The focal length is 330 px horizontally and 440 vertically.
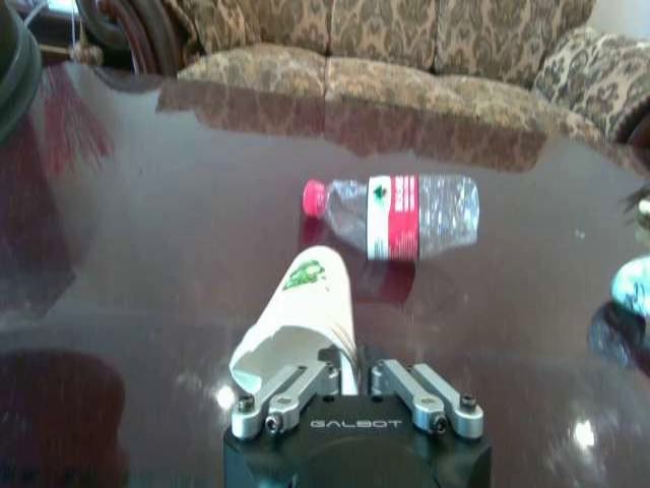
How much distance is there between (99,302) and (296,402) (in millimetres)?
254

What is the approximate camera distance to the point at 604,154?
820 millimetres

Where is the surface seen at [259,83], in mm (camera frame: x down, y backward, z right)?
(-431, -1165, -243)

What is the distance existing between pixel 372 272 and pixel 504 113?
1.144 metres

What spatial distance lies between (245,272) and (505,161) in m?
0.584

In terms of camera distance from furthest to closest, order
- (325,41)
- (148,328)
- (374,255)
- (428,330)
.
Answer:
(325,41) > (374,255) > (428,330) > (148,328)

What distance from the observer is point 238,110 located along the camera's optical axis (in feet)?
2.319

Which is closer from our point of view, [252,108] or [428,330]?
[428,330]

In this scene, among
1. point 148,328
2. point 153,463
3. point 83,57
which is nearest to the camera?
point 153,463

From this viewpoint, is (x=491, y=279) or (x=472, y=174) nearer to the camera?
(x=491, y=279)

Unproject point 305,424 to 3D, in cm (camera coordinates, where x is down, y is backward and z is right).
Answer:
(5.1, -12.6, -0.9)

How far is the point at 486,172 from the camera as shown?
2.049ft

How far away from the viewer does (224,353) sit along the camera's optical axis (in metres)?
0.273

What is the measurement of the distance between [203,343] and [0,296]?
0.594 feet

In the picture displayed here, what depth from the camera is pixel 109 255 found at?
1.113 ft

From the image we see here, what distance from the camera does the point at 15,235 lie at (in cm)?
34.4

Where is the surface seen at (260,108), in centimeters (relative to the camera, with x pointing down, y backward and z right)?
(-23.2, -73.9, -15.2)

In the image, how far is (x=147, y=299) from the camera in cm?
30.4

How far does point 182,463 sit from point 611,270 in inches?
20.62

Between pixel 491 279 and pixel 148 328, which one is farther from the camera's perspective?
pixel 491 279

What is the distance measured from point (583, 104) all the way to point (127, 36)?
69.62 inches

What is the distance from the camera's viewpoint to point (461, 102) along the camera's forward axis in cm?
126.2

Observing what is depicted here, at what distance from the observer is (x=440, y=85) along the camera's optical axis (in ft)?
4.619
